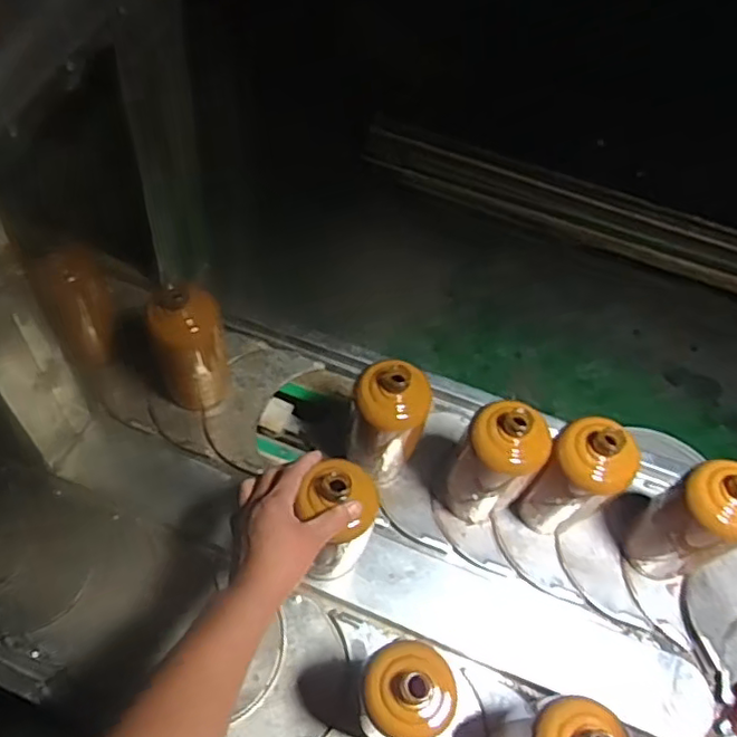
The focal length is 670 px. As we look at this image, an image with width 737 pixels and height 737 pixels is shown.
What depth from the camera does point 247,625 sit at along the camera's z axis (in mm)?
484

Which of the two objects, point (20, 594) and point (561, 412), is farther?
point (561, 412)

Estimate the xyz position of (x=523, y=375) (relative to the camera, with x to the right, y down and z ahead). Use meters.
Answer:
(0.398, 0.024, 1.831)

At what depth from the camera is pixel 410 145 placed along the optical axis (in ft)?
6.217

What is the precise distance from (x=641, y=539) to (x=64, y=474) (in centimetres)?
68.2

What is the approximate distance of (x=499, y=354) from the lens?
1.857m

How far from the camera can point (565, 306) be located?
1.872 m

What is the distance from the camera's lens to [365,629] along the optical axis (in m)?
0.716

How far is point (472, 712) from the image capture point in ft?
2.249

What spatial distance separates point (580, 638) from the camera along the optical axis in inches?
29.60

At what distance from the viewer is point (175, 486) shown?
0.757 metres

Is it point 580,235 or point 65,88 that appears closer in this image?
point 65,88

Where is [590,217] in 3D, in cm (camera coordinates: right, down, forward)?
(57.9, -39.4, 191.6)

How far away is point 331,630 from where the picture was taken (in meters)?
0.711

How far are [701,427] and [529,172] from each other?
31.05 inches

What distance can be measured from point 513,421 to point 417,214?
1.312 m

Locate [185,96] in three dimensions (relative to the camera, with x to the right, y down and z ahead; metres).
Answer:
(-0.212, -0.311, 0.785)

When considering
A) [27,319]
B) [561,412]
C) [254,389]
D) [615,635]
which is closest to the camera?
[27,319]

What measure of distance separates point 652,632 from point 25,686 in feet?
2.213

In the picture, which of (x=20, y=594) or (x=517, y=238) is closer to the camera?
(x=20, y=594)

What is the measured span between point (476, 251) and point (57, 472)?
1383 millimetres

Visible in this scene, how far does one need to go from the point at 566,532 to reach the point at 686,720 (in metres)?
0.224

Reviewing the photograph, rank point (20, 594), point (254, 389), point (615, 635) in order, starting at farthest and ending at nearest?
1. point (254, 389)
2. point (615, 635)
3. point (20, 594)
